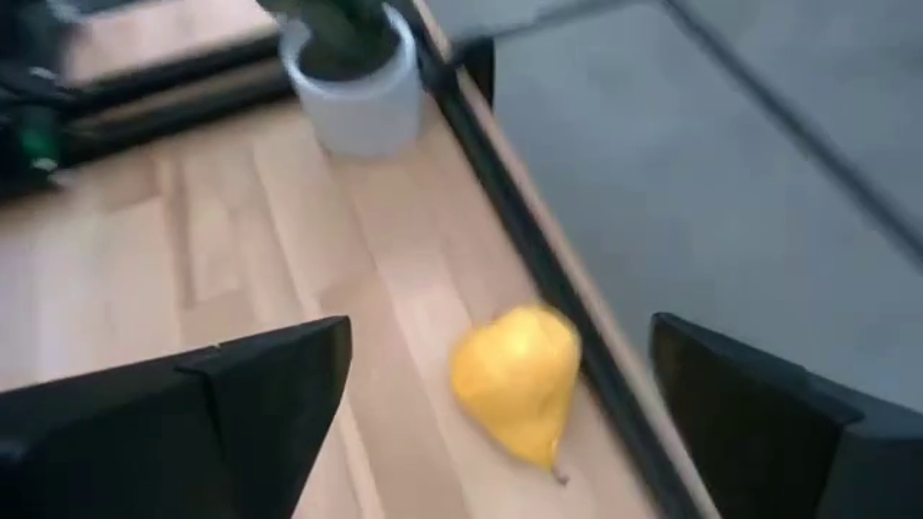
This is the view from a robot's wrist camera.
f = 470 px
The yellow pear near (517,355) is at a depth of 26.5 centimeters.
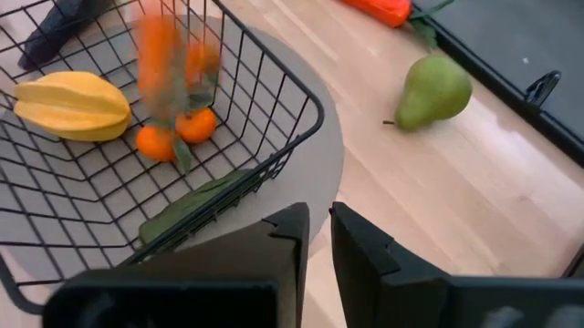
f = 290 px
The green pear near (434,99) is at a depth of 35.4 centimeters.
